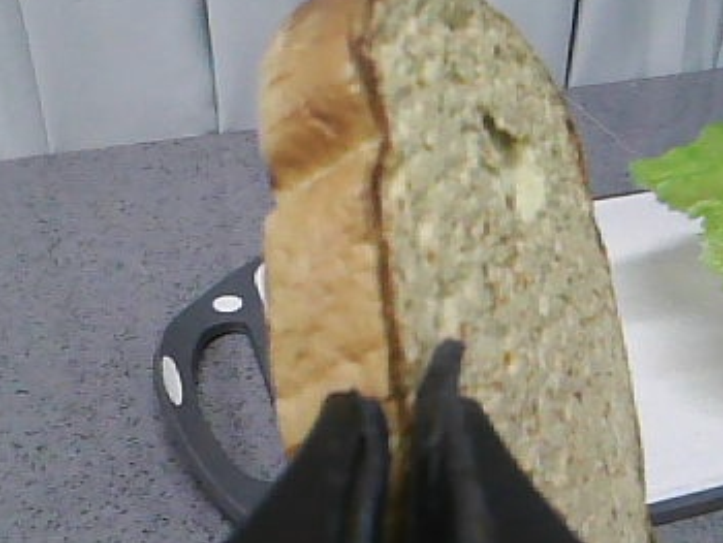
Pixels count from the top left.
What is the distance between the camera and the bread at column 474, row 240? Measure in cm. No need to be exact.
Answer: 15 cm
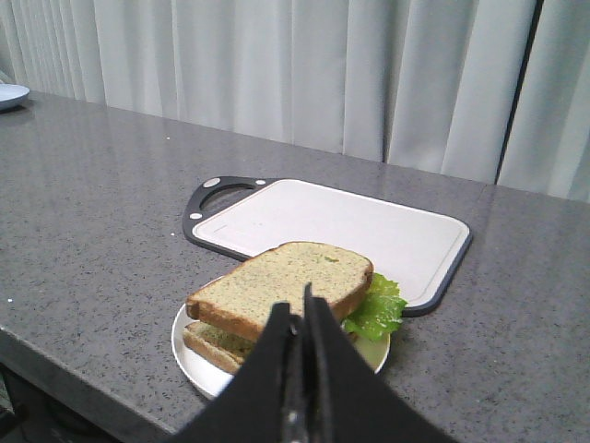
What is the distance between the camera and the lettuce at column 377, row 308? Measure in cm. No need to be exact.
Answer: 38 cm
